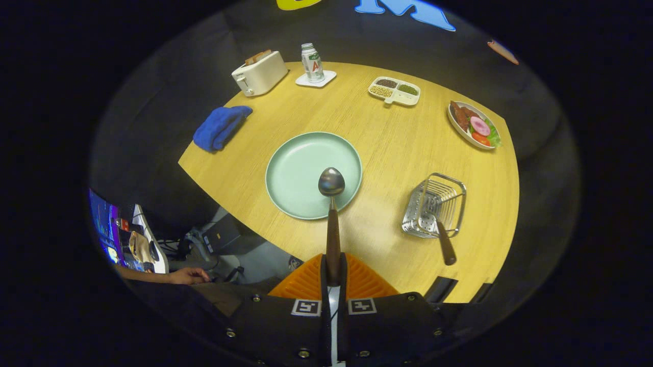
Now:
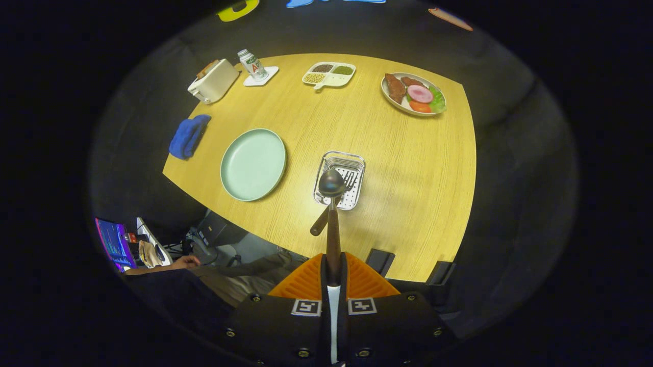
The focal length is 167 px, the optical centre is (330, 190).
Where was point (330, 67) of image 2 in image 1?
[395, 84]
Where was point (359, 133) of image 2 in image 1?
[434, 157]
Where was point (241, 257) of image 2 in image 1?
[244, 270]
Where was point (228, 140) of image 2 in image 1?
[276, 139]
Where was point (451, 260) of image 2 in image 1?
[492, 281]
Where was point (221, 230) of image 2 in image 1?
[232, 240]
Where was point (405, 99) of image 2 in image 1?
[468, 129]
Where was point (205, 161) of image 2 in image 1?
[239, 158]
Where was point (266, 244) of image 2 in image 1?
[278, 261]
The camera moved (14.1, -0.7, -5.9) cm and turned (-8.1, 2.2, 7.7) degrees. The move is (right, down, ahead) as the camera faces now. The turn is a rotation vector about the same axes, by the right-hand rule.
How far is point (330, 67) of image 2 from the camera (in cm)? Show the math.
Match in image 1: (395, 84)
Lens distortion: too large to triangulate
Estimated depth ≈ 42.2 cm
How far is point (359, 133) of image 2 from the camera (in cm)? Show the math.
Match in image 1: (434, 157)
Lens distortion: too large to triangulate
Estimated depth ≈ 37.8 cm
